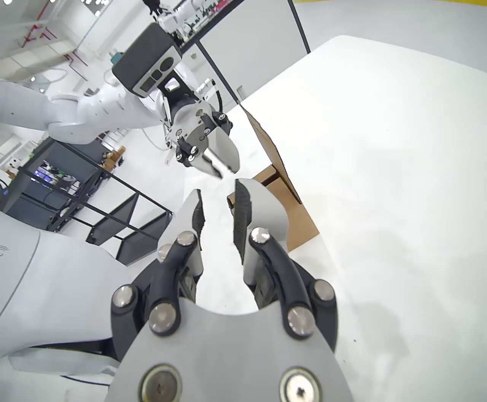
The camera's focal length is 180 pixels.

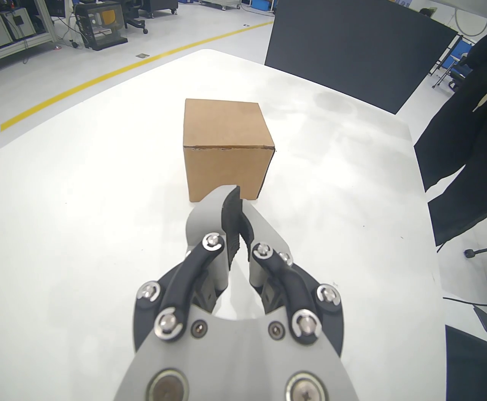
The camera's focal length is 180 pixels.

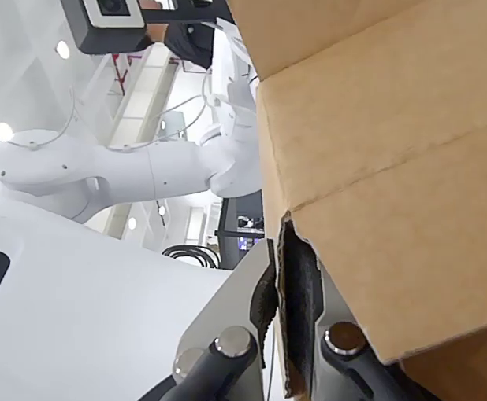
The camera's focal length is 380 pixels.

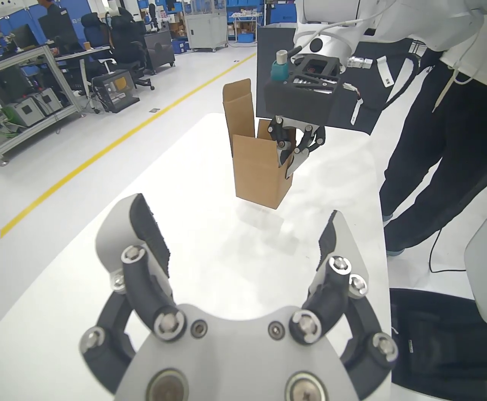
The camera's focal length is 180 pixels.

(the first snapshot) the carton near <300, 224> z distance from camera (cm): 22
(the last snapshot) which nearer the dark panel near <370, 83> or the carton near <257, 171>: carton
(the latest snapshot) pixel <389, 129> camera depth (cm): 189
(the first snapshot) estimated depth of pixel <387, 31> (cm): 146
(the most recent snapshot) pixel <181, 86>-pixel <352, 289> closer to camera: pixel <352, 289>
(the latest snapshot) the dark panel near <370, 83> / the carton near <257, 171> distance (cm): 105
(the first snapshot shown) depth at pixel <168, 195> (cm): 209
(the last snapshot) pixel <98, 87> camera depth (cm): 220
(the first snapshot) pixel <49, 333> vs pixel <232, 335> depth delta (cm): 19
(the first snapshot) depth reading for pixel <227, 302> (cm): 27
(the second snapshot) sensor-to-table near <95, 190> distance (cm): 21
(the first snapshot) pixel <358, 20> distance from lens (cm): 181
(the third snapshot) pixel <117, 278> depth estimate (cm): 40
